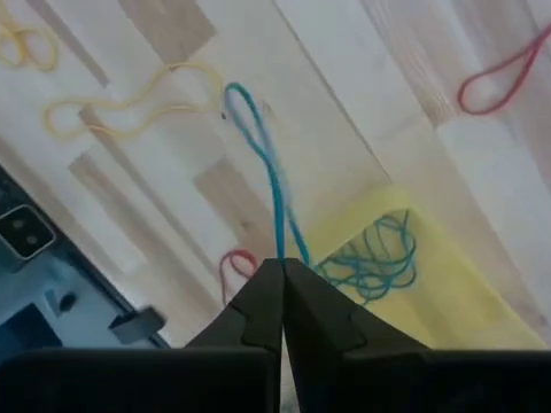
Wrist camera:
Query: Estimate the distance from the camera to pixel (x=512, y=71).
(a) 10.2 in
(b) 5.9 in
(c) 2.0 in
(d) 3.4 in
Result: a
Query: What's the distance to pixel (x=404, y=114) from the camera position?
(a) 10.8 in
(b) 40.8 in
(c) 21.0 in
Result: a
Query: At what distance from the camera does pixel (x=475, y=335) appear?
(a) 5.0 in
(b) 8.2 in
(c) 13.5 in
Result: c
Query: Find out if pixel (x=173, y=275) is farther than 10 in from the camera
(a) No
(b) Yes
Result: b
Query: Along the viewing direction, how far away is pixel (x=423, y=330)?
(a) 13.6 in
(b) 6.4 in
Result: a
Query: How far from pixel (x=442, y=285) is pixel (x=371, y=249)?
(a) 2.7 in
(b) 1.9 in
(c) 1.3 in
Result: a
Query: I need to know: is pixel (x=442, y=285) over 7 in from the camera?
(a) No
(b) Yes
Result: b
